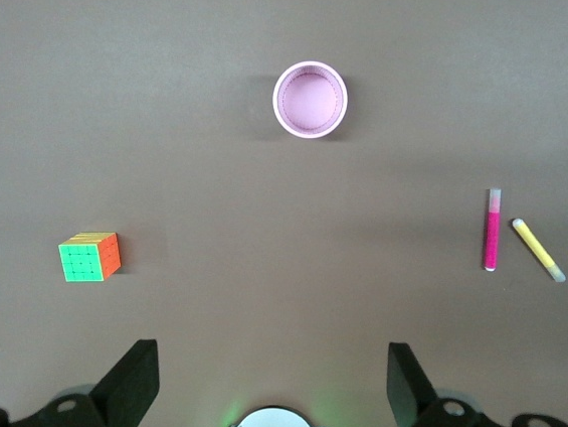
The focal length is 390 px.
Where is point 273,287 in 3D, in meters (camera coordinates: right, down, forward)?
(-0.016, 0.122, 0.645)

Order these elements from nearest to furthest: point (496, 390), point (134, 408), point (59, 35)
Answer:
point (134, 408)
point (59, 35)
point (496, 390)

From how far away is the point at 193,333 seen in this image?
0.677 metres

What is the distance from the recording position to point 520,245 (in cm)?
59.9

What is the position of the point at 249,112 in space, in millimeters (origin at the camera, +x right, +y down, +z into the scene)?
(-50, -148, 574)

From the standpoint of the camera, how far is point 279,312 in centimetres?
65.6

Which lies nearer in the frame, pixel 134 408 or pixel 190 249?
pixel 134 408

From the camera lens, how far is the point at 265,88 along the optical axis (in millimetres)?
564

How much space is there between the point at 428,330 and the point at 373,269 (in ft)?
0.491

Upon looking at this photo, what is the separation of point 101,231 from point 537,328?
741mm

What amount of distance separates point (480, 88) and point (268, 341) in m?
0.519

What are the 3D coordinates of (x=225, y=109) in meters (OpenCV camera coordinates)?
(-0.085, -0.152, 0.575)

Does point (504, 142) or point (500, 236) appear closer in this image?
point (504, 142)

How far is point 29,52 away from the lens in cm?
57.2

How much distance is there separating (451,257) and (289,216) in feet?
0.882

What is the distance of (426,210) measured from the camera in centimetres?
59.5

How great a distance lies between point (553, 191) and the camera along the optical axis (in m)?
0.575

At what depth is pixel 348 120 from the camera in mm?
568

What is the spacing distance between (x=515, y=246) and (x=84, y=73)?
2.307 ft

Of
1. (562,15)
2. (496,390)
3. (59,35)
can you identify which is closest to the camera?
(562,15)

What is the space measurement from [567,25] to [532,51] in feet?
0.172

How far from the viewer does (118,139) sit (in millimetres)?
597
